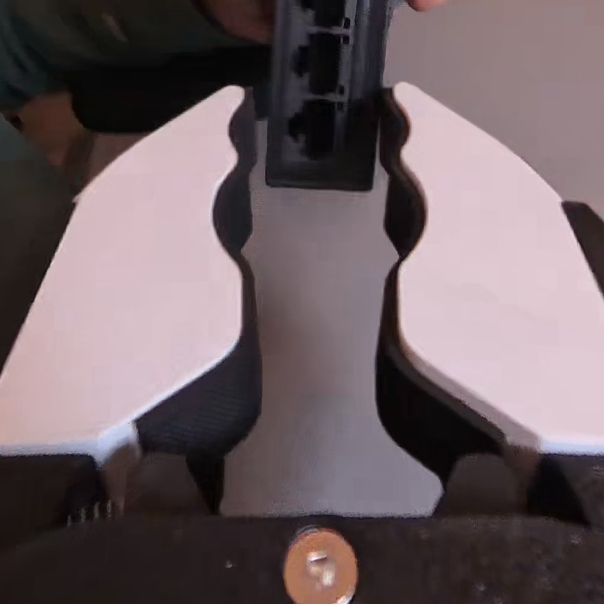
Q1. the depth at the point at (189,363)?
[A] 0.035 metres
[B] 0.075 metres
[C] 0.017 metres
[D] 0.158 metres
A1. B

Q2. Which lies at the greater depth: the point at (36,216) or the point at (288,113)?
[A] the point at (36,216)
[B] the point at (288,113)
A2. A

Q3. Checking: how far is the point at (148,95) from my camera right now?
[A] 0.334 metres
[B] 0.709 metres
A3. A

